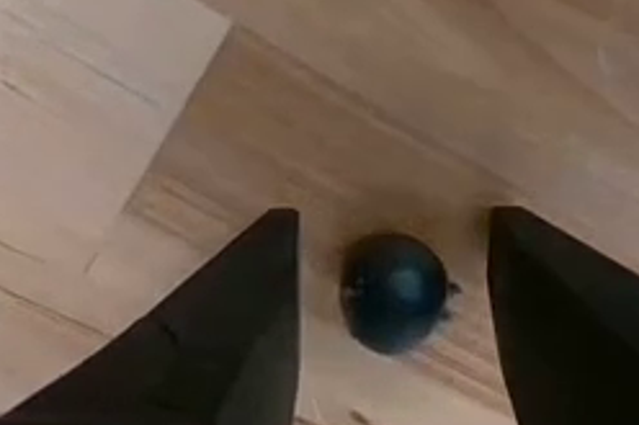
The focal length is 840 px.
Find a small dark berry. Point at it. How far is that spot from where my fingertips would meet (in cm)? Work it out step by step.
Where the fingertips would meet: pixel (405, 240), depth ~ 10.9 cm
Small dark berry: pixel (392, 292), depth ~ 11.0 cm
Forward = object depth - fingertip depth = 11.0 - 10.9 = 0.1 cm
Right of the fingertips ~ -0.2 cm
Down from the fingertips ~ 0.7 cm
Distance = sqrt(forward**2 + right**2 + down**2) = sqrt(0.1**2 + (-0.2)**2 + 0.7**2) = 0.7 cm
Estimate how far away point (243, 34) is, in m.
0.104
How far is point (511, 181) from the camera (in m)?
0.110
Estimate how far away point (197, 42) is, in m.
0.105
